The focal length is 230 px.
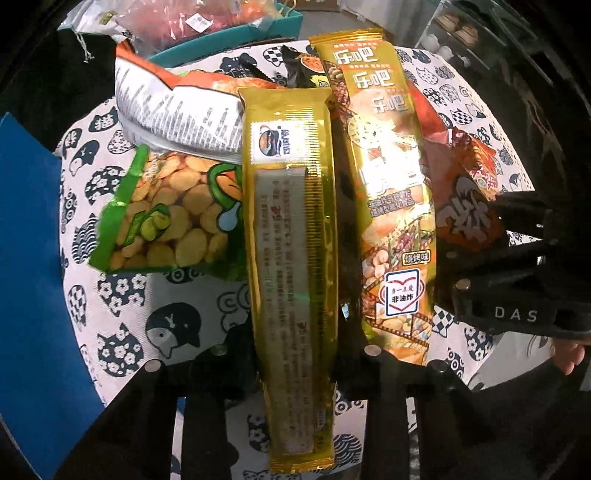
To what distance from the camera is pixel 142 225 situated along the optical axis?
0.08m

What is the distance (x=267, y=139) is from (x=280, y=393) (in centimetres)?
9.9

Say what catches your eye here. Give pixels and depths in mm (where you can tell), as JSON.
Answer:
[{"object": "white-and-orange chip bag", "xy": [177, 110], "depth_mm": 90}, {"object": "green bean bag", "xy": [166, 210], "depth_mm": 83}, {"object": "teal box", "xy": [229, 37]}, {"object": "long plain gold packet", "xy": [291, 236], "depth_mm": 77}, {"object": "printed gold packet", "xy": [391, 184], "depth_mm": 90}, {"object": "cat-print tablecloth", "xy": [122, 332], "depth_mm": 113}]

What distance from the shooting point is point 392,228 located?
0.305 ft

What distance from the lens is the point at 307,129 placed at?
0.247 ft

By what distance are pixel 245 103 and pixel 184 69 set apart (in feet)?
0.61

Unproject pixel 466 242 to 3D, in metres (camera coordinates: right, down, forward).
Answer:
(0.098, -0.004, 0.102)

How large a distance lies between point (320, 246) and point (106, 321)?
15.2 cm

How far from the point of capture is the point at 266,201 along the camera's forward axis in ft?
0.25

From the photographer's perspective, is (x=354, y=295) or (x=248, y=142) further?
(x=354, y=295)

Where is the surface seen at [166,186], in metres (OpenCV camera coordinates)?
(-0.057, -0.028, 0.087)

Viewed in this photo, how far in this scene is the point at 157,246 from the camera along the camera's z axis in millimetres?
81

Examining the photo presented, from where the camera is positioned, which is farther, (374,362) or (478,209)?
(478,209)

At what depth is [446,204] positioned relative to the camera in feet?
0.34

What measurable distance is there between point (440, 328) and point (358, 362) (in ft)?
0.38

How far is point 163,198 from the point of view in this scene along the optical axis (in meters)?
0.08

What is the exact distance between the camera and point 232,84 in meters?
0.10
